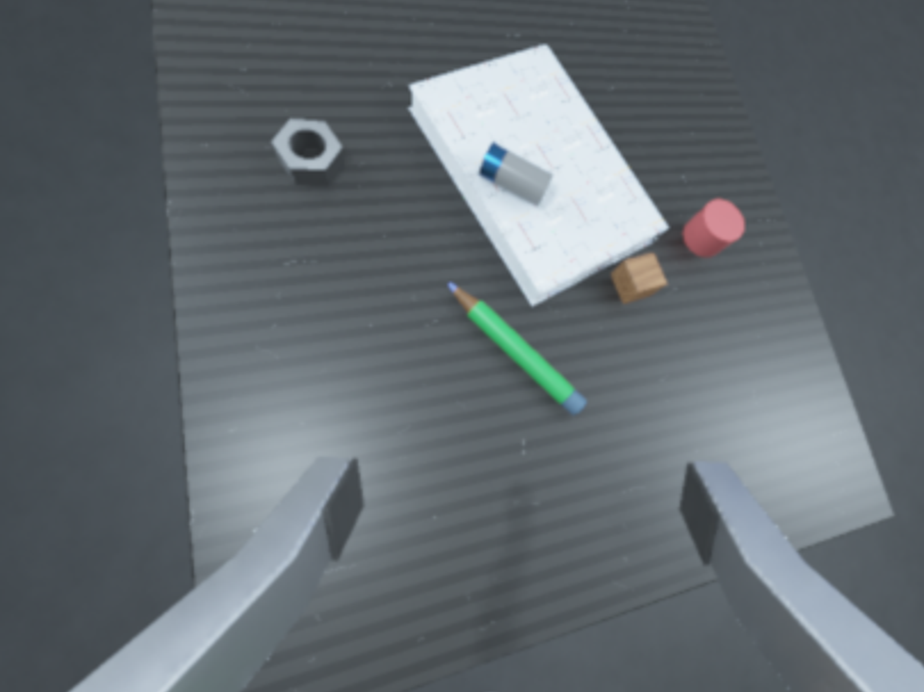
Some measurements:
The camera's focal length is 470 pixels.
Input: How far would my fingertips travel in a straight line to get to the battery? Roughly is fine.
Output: About 277 millimeters.
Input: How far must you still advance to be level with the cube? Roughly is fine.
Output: About 270 millimeters along the axis.
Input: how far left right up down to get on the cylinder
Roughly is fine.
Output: Move the gripper 153 millimeters to the right and 15 millimeters up.
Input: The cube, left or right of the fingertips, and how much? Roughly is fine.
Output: Maybe 85 millimeters to the right.
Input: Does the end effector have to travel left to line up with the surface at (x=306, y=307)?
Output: Yes.
